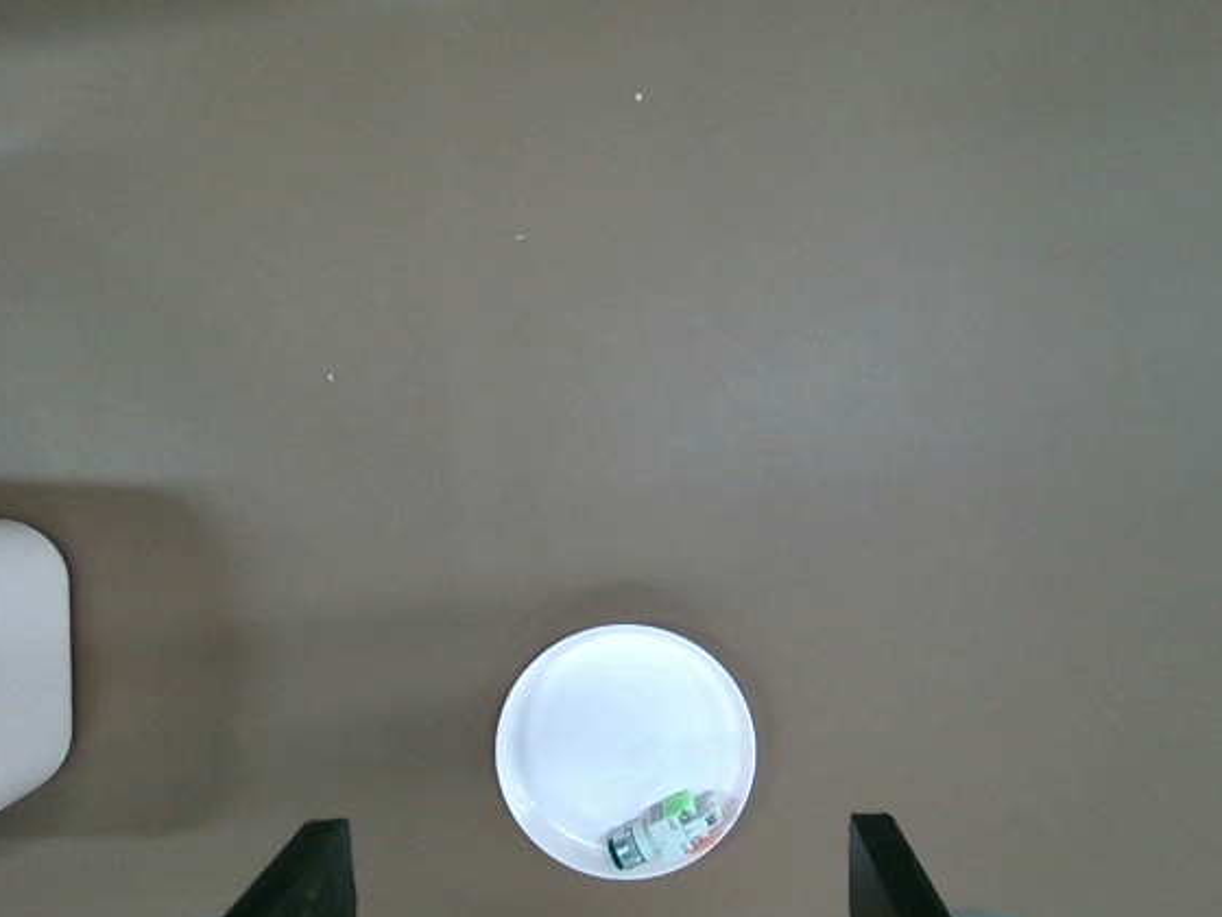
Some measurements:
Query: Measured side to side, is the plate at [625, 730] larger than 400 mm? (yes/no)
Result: no
